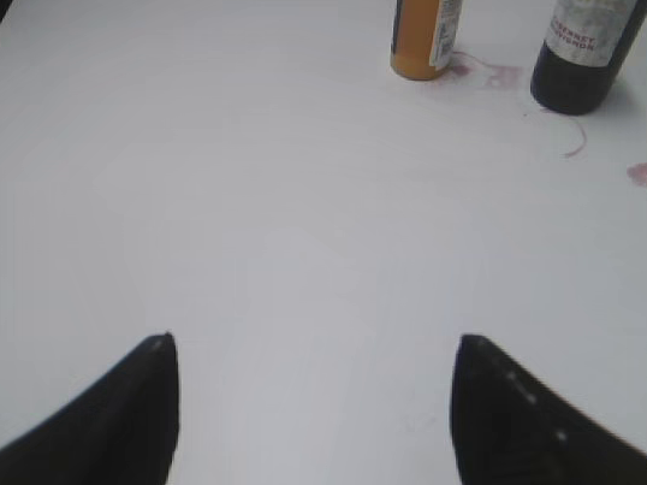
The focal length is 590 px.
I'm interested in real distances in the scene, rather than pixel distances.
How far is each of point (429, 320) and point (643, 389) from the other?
0.393 ft

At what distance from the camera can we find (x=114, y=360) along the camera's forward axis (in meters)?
0.349

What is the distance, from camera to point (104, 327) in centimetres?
36.1

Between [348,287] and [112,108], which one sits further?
[112,108]

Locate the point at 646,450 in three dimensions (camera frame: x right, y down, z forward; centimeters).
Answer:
(16.7, 10.8, 32.0)

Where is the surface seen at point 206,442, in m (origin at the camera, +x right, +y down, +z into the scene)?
(-0.063, 0.107, 0.321)

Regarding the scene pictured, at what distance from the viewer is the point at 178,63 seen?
0.518 meters

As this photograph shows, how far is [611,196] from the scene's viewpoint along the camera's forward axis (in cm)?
42.2

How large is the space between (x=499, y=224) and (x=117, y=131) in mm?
300

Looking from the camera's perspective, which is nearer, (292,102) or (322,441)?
(322,441)

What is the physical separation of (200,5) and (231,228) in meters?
0.282

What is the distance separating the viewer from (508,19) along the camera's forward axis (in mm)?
551

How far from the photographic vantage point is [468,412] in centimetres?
11.2

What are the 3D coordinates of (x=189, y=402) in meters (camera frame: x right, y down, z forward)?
(-0.075, 0.090, 0.334)

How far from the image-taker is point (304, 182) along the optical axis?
1.418 feet

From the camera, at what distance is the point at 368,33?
0.541 m

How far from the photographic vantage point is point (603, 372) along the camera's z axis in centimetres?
34.5

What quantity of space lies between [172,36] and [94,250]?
9.67 inches

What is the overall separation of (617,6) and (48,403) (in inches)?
16.94

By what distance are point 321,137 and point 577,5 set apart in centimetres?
19.9

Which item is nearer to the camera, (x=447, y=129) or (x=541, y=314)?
(x=541, y=314)
